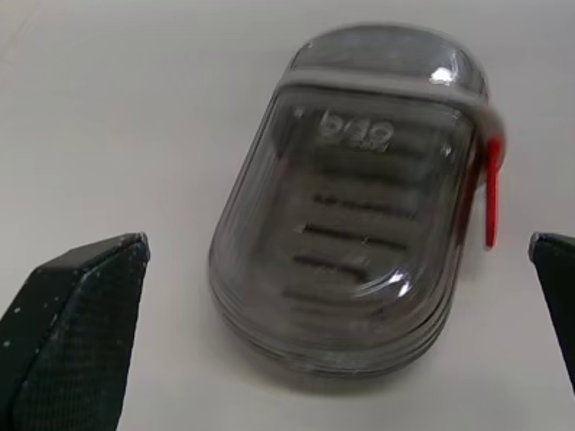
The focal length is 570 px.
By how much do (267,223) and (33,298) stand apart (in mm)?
90

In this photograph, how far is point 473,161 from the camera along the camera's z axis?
16.0 cm

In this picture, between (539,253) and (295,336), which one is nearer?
(539,253)

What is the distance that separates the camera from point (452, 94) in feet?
0.535

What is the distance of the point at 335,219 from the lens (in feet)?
0.504

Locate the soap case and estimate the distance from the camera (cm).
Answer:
(356, 200), 15.5 cm

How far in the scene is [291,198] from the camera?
0.159 m

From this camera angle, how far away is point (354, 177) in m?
0.158

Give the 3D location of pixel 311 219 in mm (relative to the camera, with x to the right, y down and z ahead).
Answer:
(6, 1, 155)

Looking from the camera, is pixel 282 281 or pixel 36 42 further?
pixel 36 42

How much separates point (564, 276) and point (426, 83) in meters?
0.090

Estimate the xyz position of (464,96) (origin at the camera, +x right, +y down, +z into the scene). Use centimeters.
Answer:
(5.1, -3.4, 16.3)

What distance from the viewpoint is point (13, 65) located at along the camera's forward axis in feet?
0.917

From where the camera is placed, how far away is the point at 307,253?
0.492 ft

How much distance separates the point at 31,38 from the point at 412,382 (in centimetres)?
25.5

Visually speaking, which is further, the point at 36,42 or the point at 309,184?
the point at 36,42

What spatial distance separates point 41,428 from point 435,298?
10.3cm

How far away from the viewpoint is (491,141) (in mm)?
164
